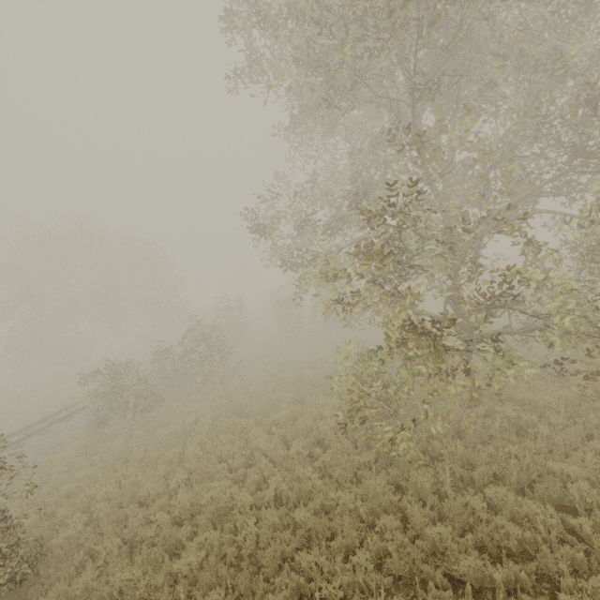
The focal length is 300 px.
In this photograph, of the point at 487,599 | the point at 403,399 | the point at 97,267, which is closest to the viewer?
the point at 487,599

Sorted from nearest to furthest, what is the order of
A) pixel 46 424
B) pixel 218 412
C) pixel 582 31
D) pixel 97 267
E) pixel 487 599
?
pixel 487 599
pixel 582 31
pixel 218 412
pixel 46 424
pixel 97 267

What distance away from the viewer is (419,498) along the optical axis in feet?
23.1

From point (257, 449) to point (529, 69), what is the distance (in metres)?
12.9

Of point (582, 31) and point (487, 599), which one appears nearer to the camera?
point (487, 599)

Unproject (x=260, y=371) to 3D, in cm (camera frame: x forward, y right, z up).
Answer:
(1680, -223, -402)

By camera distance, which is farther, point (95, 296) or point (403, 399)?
point (95, 296)

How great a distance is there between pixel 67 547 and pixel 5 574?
1.39m

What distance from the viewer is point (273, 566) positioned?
6.03m

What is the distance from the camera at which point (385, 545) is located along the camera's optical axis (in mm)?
5941

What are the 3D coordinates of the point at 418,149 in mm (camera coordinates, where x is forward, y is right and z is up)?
(5781, 2285, 2900)

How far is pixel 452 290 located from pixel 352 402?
3448 millimetres

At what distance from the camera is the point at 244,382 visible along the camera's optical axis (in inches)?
675

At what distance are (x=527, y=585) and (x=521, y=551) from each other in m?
0.70

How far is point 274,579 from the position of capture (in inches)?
235

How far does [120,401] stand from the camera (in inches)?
573

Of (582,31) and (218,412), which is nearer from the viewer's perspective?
(582,31)

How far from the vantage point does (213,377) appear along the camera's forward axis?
17.0 meters

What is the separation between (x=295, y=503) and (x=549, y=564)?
5.01 metres

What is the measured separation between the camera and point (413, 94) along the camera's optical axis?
6504 millimetres

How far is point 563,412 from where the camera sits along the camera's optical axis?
8.35 metres

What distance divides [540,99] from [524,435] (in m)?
8.60
